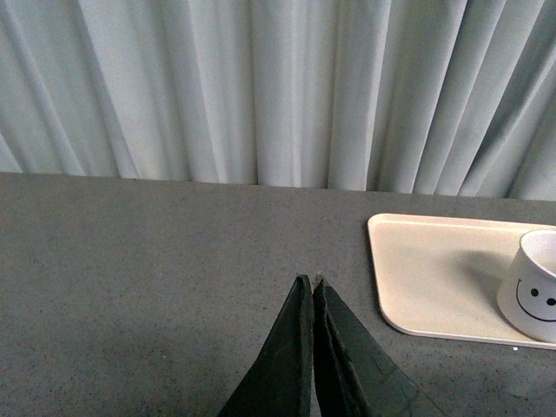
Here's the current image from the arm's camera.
Along the camera's viewing axis, the point at column 360, row 55 is 19.5 inches out.
Seen from the camera, the point at column 115, row 69 lies at a depth of 21.3 inches.
The distance between the lens and the point at column 308, row 269 is 17.7 inches.
The camera's distance to the point at column 241, row 184 comes out to 26.2 inches.
When the point at column 161, row 247 and the point at column 301, row 176 are compared by distance to the camera, the closer is the point at column 161, row 247.
The z-distance from the camera to the point at column 241, row 342 is 13.8 inches.
Straight-line distance, the point at column 241, row 342 to the point at column 301, row 176: 14.7 inches.
